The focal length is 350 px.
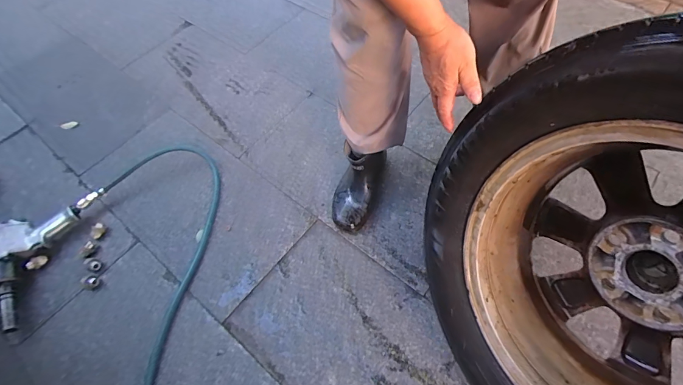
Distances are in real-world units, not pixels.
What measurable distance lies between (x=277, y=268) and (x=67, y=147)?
724mm

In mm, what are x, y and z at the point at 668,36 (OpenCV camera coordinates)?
(309, -147, 308)

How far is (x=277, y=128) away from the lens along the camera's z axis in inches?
40.45

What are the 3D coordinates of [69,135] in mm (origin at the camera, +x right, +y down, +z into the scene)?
(-774, -165, 1066)

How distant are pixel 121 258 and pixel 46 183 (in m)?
0.343

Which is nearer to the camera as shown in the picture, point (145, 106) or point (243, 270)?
point (243, 270)

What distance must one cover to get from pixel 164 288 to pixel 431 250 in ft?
1.917

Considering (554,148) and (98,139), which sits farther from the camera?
(98,139)

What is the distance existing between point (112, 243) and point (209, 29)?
0.840 metres

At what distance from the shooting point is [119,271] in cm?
83.4

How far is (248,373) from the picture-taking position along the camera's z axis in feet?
2.334

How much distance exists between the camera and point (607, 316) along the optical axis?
68.9 centimetres

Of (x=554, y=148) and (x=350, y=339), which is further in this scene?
(x=350, y=339)

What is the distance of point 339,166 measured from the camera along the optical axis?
935mm

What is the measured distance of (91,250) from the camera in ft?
2.795

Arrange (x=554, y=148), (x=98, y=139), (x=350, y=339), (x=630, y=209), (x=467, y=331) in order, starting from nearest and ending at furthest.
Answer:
1. (x=554, y=148)
2. (x=630, y=209)
3. (x=467, y=331)
4. (x=350, y=339)
5. (x=98, y=139)

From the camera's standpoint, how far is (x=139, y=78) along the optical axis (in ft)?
3.924

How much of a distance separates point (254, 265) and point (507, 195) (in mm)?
561

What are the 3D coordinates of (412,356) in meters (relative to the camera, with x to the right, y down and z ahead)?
(0.140, 0.318, 0.696)

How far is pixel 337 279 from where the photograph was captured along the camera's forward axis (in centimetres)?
79.2

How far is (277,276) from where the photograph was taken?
80.7 cm

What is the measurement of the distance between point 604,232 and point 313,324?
55.1 centimetres

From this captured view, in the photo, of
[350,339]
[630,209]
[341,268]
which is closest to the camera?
[630,209]
